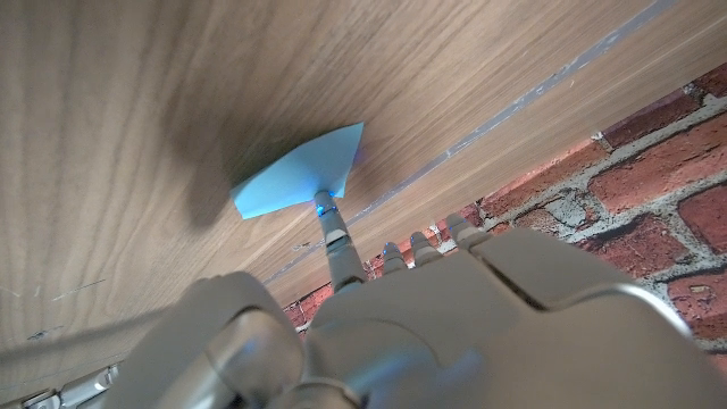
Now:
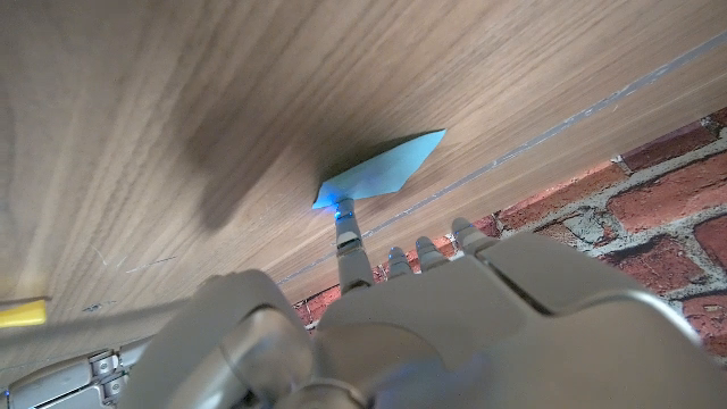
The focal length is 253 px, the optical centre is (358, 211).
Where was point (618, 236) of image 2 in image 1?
[600, 218]
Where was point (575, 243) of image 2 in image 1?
[557, 228]
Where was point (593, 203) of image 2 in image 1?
[574, 185]
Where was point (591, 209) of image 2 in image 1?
[572, 191]
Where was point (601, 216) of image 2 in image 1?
[582, 198]
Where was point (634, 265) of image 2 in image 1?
[617, 247]
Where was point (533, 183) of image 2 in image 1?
[508, 168]
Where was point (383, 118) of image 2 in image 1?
[273, 118]
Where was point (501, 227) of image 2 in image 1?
[484, 216]
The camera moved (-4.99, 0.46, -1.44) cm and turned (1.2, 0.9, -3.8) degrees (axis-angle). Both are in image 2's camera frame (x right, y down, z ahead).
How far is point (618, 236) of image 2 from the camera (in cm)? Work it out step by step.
In image 1: (600, 218)
Lens distortion: small
Without the rotation = (600, 218) rotated by (-1.2, -0.9, 3.8) degrees = (592, 239)
Disparity in x = 592 - 618 = -26 px
Pixels from centre = 592 - 358 = 234 px
Depth = (focal length * move right - pixels from centre * move ahead) / disparity = (253 * (-4.99) - 234 * (-1.44)) / (-26) = (-1262.47 - (-336.96)) / (-26) = -925.51 / (-26) = 35.6 cm
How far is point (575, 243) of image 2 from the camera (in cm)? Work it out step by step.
In image 1: (557, 228)
Lens distortion: small
Without the rotation = (557, 228) rotated by (-1.2, -0.9, 3.8) degrees = (549, 246)
Disparity in x = 549 - 575 = -26 px
Pixels from centre = 549 - 358 = 191 px
Depth = (focal length * move right - pixels from centre * move ahead) / disparity = (253 * (-4.99) - 191 * (-1.44)) / (-26) = (-1262.47 - (-275.04)) / (-26) = -987.43 / (-26) = 38.0 cm
